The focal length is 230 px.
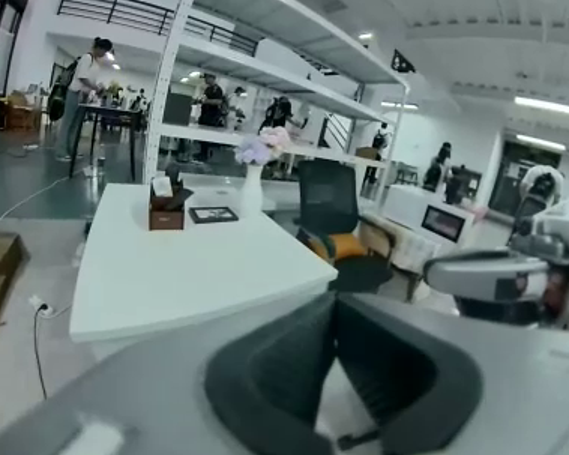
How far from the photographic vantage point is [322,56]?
1.64 m

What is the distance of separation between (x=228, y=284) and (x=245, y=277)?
0.05 m

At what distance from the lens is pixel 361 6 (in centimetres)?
163.4

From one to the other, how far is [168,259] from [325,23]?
59.05 inches

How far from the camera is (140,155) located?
3.27 m

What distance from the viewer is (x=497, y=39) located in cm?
117.7

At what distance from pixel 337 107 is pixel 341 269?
1.38m

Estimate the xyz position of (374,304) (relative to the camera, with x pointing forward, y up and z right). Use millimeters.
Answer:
(97, -36, 39)

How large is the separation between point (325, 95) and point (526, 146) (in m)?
5.42

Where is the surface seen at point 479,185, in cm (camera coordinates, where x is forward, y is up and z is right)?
(376.7, 76.1, 422.1)

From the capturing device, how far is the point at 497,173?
3752 mm

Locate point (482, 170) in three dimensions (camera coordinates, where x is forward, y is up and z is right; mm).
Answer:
(3608, 1072, 4212)

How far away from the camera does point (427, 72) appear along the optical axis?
2607 millimetres

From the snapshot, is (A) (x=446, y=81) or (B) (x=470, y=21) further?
(A) (x=446, y=81)

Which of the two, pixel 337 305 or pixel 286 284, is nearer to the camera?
pixel 337 305

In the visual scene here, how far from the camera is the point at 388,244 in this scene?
4.627ft

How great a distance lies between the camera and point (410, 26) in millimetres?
1884

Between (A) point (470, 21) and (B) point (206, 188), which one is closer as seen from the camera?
(B) point (206, 188)

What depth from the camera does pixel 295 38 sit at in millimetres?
1384

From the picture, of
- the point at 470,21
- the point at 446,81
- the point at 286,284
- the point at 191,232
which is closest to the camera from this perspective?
the point at 286,284

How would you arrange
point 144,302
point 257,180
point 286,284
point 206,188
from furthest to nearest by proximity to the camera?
point 206,188 → point 257,180 → point 286,284 → point 144,302

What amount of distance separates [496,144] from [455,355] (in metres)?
5.75

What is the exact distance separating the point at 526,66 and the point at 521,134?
2.51 m
